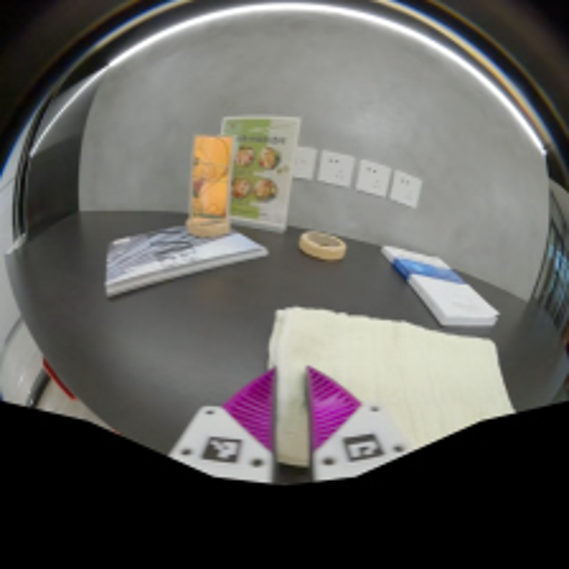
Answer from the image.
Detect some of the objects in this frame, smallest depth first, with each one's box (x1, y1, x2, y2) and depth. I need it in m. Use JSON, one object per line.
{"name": "magazine", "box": [107, 226, 267, 297], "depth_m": 0.335}
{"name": "tape roll", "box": [300, 231, 348, 262], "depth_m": 0.447}
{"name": "white wall socket", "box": [389, 170, 422, 208], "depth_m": 0.511}
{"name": "white wall socket", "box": [356, 160, 391, 198], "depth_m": 0.518}
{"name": "white wall socket", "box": [318, 150, 356, 188], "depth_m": 0.523}
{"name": "white wall socket", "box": [292, 147, 318, 180], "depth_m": 0.534}

